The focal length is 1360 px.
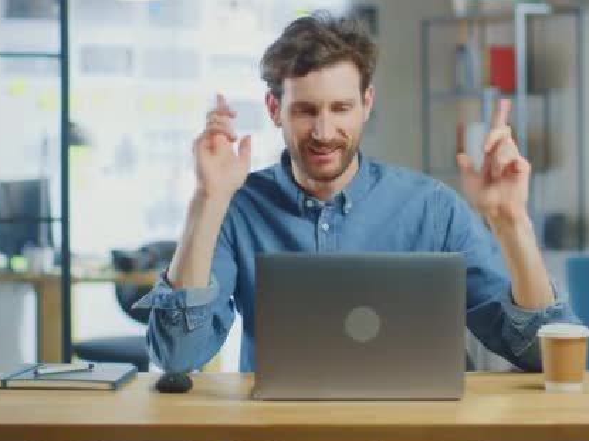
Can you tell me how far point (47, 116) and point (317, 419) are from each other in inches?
228

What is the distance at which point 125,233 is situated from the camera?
7.87m

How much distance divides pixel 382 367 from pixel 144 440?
39cm

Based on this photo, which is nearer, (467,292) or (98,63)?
(467,292)

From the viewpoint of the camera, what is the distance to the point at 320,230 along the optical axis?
263 cm

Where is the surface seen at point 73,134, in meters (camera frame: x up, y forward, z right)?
(0.46, 7.30, -1.19)

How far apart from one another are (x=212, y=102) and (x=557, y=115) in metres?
2.04

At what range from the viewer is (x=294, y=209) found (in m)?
2.66

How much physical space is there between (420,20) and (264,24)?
1.07 m

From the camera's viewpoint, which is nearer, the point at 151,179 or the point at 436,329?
the point at 436,329

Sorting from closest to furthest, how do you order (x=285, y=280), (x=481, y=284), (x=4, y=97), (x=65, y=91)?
(x=285, y=280)
(x=481, y=284)
(x=65, y=91)
(x=4, y=97)

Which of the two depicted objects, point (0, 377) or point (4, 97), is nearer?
point (0, 377)

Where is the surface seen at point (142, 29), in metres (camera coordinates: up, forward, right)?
(1.13, 7.99, -0.89)

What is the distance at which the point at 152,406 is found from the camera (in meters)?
2.14

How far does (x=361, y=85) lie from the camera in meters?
2.66

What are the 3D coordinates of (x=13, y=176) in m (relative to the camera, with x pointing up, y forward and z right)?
(0.16, 4.91, -1.01)

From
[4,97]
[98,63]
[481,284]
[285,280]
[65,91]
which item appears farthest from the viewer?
[98,63]

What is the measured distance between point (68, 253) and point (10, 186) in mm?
957

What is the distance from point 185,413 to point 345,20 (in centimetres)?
98

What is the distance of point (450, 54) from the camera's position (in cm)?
872

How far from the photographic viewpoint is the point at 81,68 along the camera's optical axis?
26.0 ft

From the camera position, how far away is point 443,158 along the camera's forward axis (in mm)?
8678

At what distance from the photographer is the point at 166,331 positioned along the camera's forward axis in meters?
2.45
